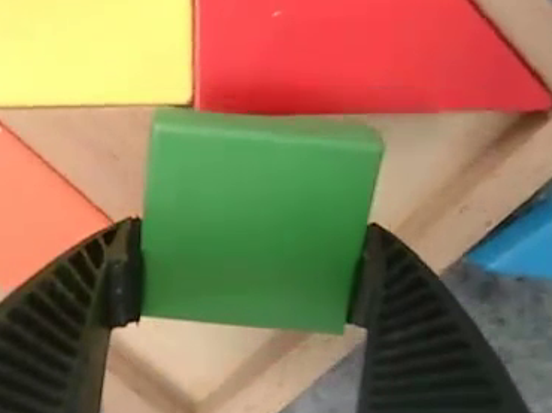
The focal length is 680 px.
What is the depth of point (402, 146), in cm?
14.0
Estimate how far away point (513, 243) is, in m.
0.136
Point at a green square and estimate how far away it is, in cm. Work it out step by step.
Pixel: (260, 221)
Edges: (145, 211), (364, 229)
Size in the image = √((364 - 145)² + (229 - 211)²) = 220 px
Physical size ≈ 3.5 cm
Depth = focal length · physical size / size in the image = 680 · 3.5 / 220 = 10.8 cm
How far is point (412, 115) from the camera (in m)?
0.138
